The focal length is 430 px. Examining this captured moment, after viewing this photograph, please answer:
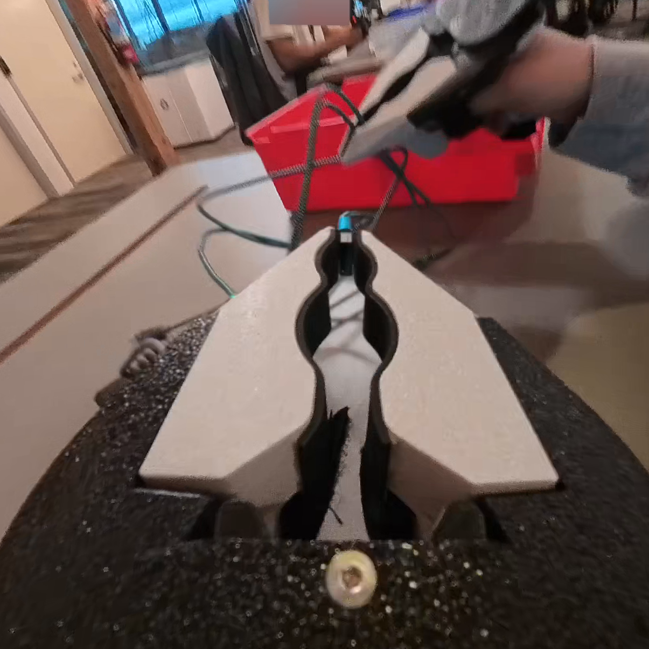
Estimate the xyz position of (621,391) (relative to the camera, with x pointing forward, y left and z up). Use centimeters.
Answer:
(22.4, -15.6, -3.3)

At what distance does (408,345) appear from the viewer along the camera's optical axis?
0.290ft

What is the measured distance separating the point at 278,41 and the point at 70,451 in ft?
7.277

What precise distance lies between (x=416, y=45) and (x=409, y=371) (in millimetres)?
287

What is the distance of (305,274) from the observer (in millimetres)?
108

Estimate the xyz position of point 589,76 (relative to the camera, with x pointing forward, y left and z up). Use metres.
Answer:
(0.246, -0.166, 0.155)

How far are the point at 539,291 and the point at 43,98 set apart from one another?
515.3cm

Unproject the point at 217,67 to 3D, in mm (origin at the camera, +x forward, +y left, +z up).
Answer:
(4494, 1157, 2823)

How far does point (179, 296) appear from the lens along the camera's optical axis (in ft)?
1.430

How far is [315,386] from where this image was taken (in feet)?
0.264

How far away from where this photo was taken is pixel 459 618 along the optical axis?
0.050 metres

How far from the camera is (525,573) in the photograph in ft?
0.173

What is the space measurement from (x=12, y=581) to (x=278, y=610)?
0.034 meters

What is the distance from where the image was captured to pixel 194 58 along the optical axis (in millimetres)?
4145

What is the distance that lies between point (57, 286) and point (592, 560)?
605 mm

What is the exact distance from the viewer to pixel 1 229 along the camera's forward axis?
12.290 feet

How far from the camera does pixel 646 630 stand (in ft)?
0.158
